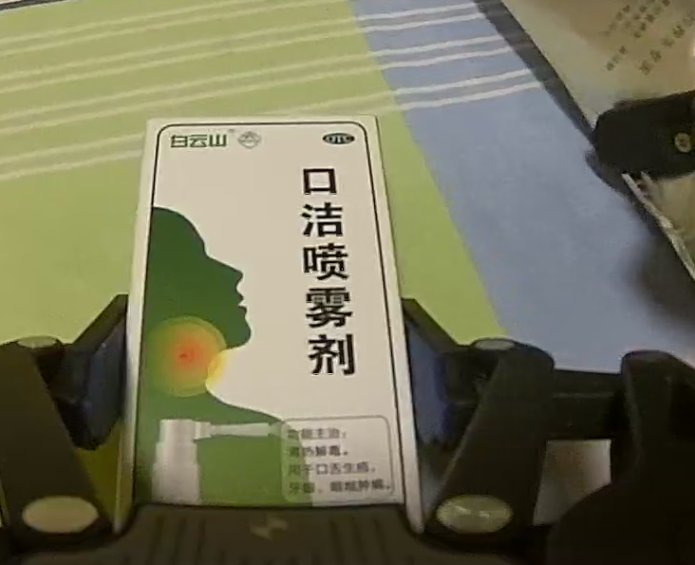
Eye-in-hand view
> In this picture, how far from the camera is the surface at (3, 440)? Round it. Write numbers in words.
seven centimetres
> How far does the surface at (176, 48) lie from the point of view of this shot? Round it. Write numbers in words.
twenty-one centimetres
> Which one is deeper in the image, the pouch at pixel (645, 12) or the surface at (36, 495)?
the pouch at pixel (645, 12)
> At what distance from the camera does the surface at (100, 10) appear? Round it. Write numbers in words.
twenty-one centimetres
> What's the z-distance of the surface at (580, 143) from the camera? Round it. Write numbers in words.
twenty-one centimetres
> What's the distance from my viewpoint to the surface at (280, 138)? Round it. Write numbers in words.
sixteen centimetres
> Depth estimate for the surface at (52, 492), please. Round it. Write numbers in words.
seven centimetres
